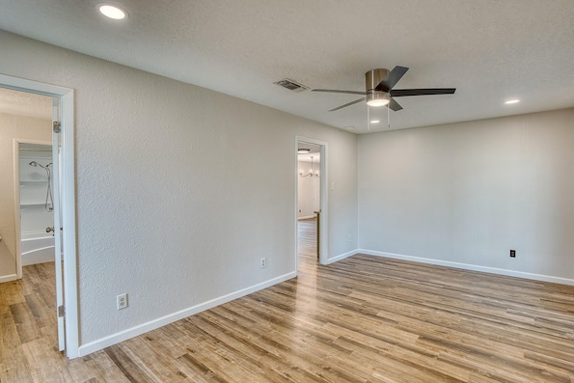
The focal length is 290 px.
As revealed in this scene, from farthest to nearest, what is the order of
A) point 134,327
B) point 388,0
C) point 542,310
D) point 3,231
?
point 3,231
point 542,310
point 134,327
point 388,0

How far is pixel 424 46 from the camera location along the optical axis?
228 centimetres

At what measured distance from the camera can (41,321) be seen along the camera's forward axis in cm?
299

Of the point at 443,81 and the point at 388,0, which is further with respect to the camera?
the point at 443,81

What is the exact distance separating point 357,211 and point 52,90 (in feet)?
17.2

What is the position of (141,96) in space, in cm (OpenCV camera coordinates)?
(-138, -89, 274)

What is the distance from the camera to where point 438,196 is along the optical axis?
206 inches

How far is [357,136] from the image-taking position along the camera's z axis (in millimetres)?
6082

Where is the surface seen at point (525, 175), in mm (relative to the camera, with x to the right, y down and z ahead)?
(3585, -247, 4448)

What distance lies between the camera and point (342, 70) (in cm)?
275

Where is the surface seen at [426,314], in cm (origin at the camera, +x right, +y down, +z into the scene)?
(153, 135, 320)

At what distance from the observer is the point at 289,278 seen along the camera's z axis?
4.41m

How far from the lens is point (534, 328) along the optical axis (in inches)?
114

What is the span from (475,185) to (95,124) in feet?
17.5

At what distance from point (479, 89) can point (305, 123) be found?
2322 millimetres

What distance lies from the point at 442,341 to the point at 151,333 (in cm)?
270

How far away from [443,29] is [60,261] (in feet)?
11.4

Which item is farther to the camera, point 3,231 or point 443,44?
point 3,231

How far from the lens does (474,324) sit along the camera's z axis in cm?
298

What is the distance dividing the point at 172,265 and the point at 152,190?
2.61 ft

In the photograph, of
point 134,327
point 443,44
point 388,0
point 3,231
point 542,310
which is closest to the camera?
point 388,0

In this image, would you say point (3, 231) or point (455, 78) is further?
point (3, 231)

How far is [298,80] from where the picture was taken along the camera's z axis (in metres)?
3.01
